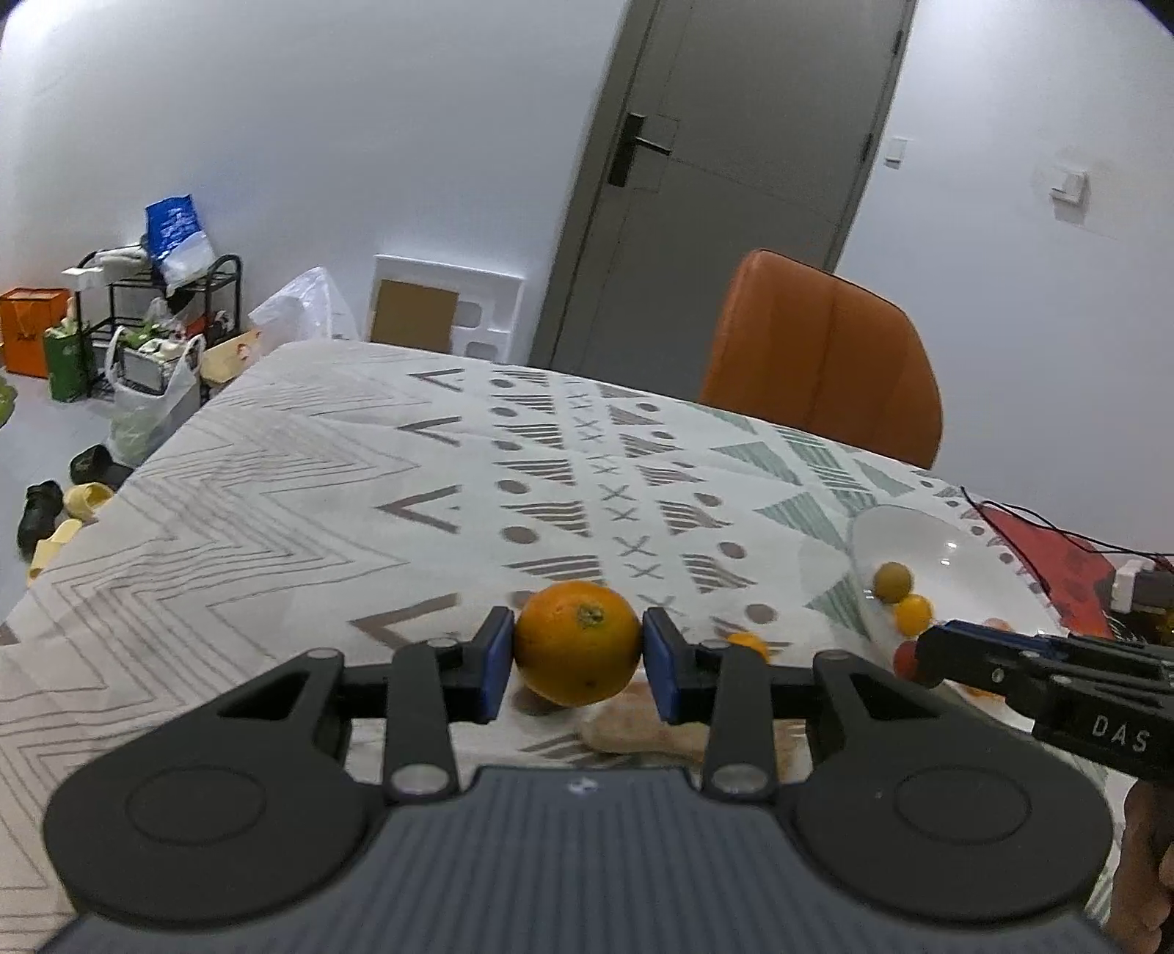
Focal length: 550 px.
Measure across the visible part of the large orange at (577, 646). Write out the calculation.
Actual span: about 3.2 cm
Edge pixels: (577, 581), (577, 705)
Span in the image = 705 - 581 = 124 px
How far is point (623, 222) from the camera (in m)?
1.482
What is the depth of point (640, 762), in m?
0.188
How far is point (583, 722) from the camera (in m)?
0.194
